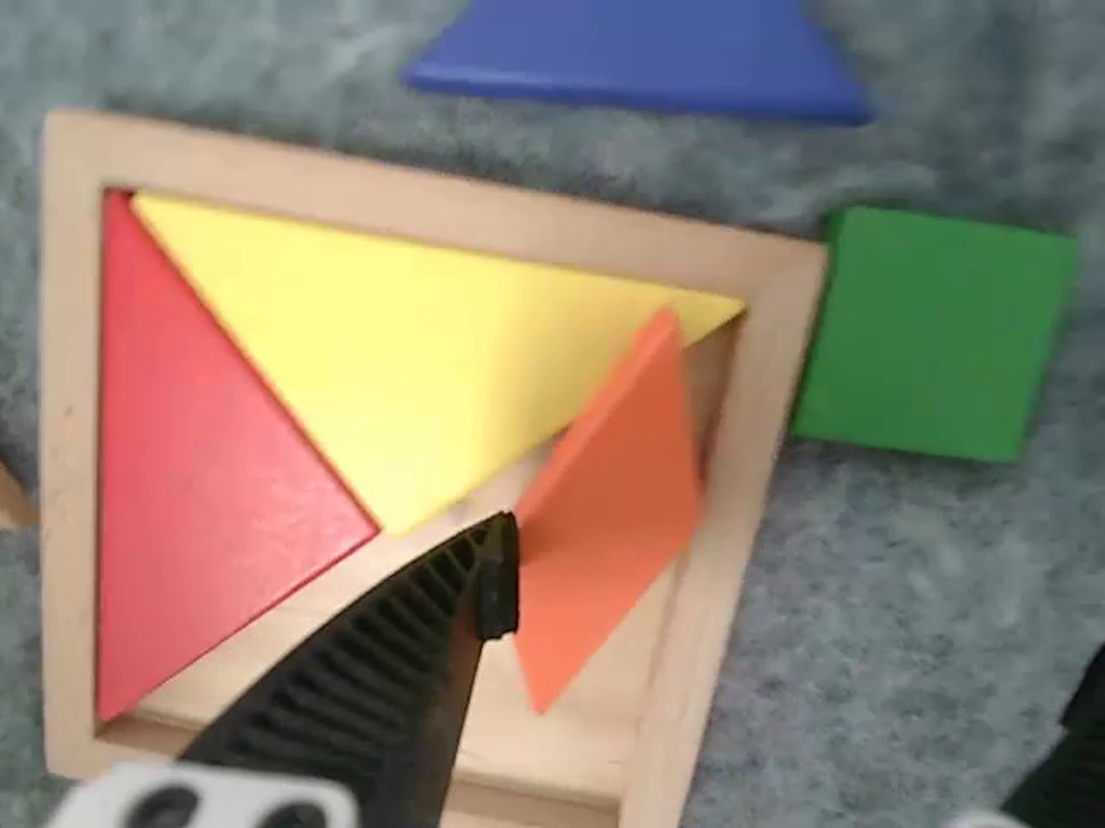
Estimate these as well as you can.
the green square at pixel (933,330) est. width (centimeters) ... 4
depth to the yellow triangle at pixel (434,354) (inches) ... 5
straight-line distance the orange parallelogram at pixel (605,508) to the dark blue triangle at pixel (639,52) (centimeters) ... 7
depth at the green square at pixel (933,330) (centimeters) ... 12
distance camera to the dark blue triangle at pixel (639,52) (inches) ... 5
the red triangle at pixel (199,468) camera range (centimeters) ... 14
